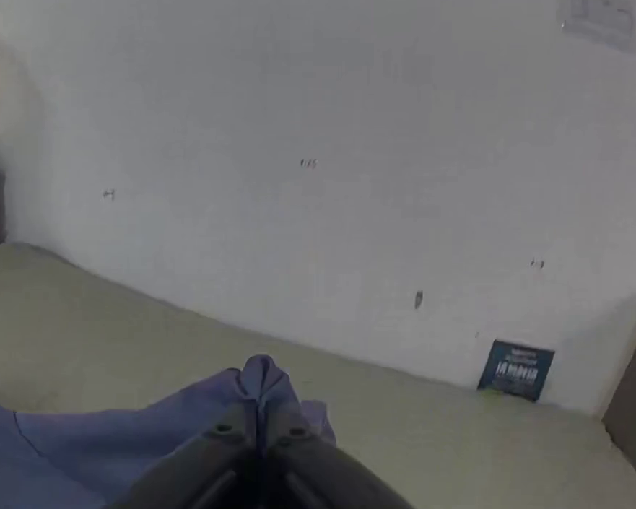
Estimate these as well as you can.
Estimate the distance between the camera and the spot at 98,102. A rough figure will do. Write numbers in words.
one hundred twelve centimetres
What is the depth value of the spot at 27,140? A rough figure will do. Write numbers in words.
one hundred twenty-five centimetres
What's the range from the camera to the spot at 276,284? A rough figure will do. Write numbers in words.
one hundred ten centimetres
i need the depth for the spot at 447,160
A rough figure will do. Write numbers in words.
ninety-two centimetres
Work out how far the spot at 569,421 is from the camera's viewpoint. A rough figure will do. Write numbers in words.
eighty-five centimetres
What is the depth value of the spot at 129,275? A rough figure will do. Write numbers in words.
one hundred twenty-three centimetres
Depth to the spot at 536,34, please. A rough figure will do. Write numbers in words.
seventy-nine centimetres
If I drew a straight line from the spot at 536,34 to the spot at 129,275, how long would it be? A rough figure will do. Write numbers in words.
one hundred thirty-five centimetres
